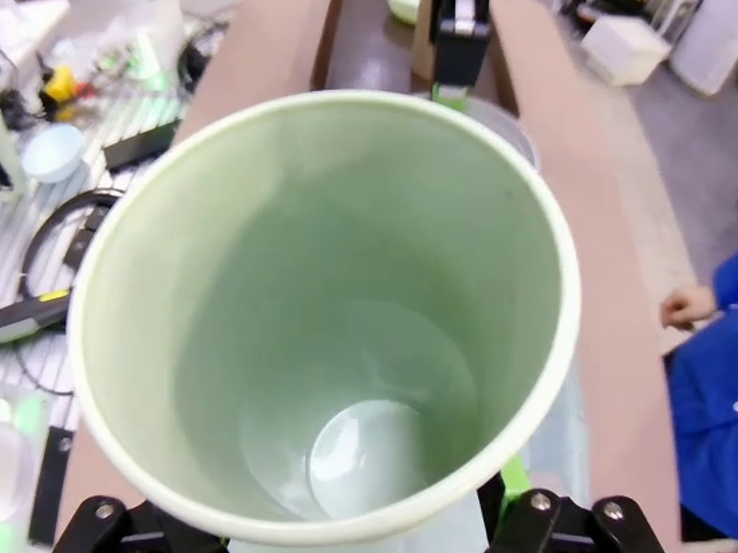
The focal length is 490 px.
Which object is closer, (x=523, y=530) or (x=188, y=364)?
(x=523, y=530)

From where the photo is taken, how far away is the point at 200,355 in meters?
0.128

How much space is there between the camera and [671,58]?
250.0 cm

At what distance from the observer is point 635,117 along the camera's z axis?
2165 mm

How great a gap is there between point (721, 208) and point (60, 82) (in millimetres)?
2575

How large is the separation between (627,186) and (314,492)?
210.4 cm

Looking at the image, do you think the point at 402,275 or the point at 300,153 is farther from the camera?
the point at 402,275

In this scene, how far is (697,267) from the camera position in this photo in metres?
1.703

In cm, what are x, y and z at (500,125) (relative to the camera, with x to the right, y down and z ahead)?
(8.9, -10.2, 30.9)

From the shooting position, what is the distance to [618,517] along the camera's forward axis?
0.281 ft

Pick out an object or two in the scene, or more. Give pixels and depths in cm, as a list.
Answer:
- cup [320, 307]: 15.6 cm

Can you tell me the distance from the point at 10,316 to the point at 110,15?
247.5cm

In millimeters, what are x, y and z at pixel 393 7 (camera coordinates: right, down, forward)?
(42, -442, 714)

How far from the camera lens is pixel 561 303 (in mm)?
76

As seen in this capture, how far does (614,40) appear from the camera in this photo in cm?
208.0

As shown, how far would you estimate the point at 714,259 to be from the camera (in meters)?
1.741

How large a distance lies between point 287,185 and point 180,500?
84 millimetres

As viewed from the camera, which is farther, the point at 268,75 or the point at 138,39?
the point at 138,39
